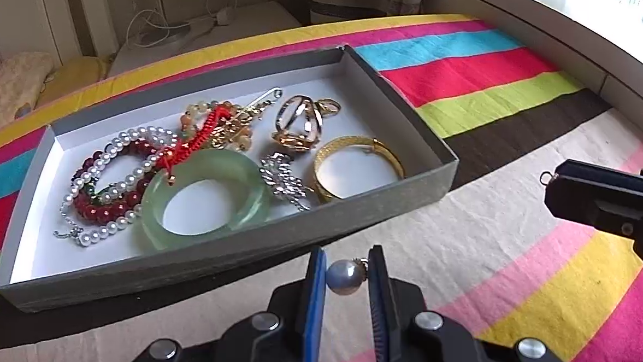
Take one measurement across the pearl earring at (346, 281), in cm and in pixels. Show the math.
Actual size ≈ 1.4 cm
Edges: (346, 259), (346, 295)
Size in the image = 295 - 259 = 36 px
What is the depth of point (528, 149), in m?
0.245
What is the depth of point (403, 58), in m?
0.348
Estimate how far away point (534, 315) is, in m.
0.149
